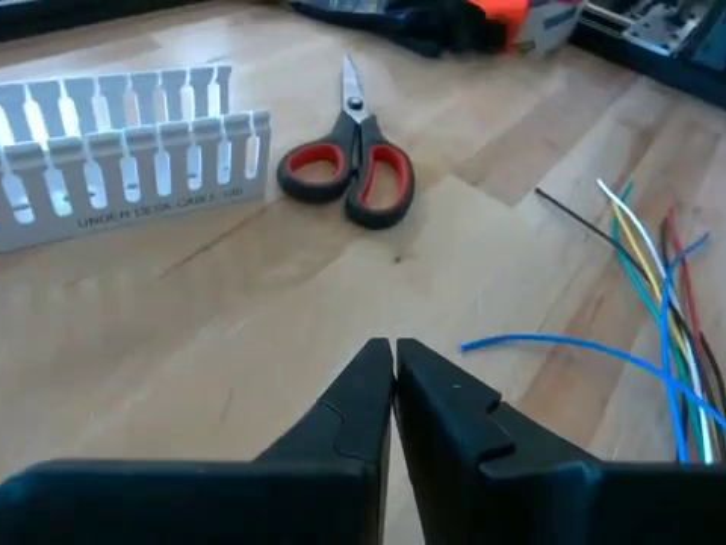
**Question:** How far is the point at (586, 32) from the point at (437, 255) (cm)? Answer in JSON.
**Answer:** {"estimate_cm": 40.0}

**Question:** how far between the point at (232, 414) and the point at (534, 196)
(in cm) Answer in JSON.
**Answer:** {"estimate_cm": 22.6}

**Question:** Give an estimate of the distance between the point at (675, 94) and the point at (32, 97). (in cm) Answer in JSON.
**Answer:** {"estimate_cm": 53.0}

**Question:** When you look at this picture and think about how far things are from the camera, which would you say is nearer, the point at (534, 196) or the point at (232, 414)? Answer in JSON.
**Answer:** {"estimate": "point at (232, 414)"}

**Question:** whats closer to the camera the point at (437, 255) or the point at (161, 394)
Answer in JSON.
**Answer:** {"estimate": "point at (161, 394)"}

**Question:** Find the distance between the point at (675, 94) and the camera. (in cm) Answer in JSON.
**Answer:** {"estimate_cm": 48.1}

